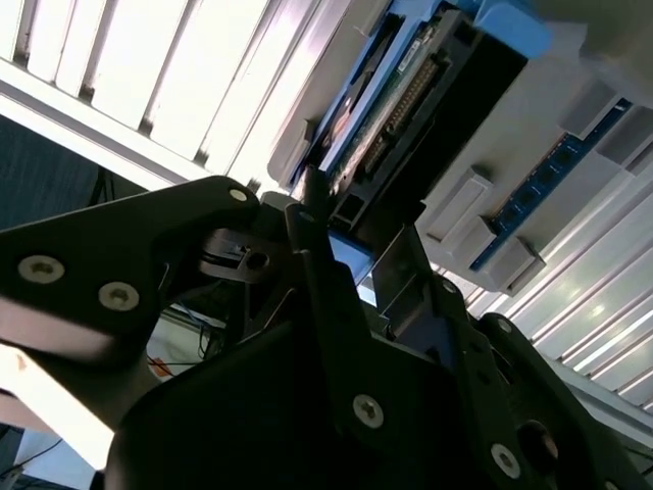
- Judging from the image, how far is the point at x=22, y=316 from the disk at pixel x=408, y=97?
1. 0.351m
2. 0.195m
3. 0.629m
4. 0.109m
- 4
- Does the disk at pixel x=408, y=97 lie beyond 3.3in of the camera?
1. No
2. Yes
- 2
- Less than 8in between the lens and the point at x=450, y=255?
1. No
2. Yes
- 1
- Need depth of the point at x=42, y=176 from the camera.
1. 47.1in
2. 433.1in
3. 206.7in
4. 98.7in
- 1
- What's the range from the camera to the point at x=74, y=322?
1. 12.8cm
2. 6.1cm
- 2
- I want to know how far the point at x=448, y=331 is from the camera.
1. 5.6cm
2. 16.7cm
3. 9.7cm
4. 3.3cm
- 3
